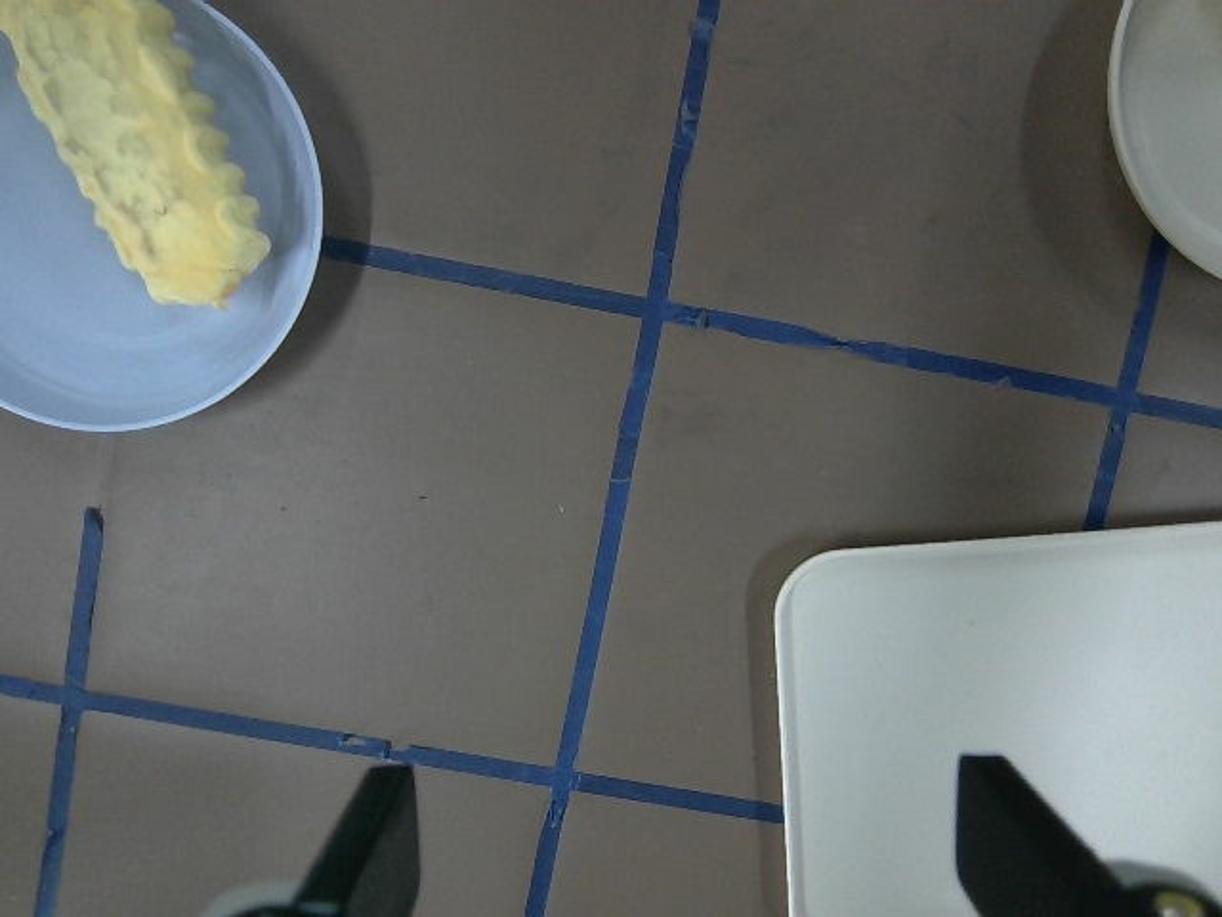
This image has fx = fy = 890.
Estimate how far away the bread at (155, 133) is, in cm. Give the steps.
True size ≈ 6.5 cm
Opposite edges: (71, 172), (215, 106)
Size in the image = √((215 - 71)² + (172 - 106)²) = 158 px
Depth = focal length × true size / size in the image = 890 × 6.5 / 158 = 36.6 cm
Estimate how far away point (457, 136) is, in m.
0.413
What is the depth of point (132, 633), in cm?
43.0
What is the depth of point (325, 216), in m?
0.416
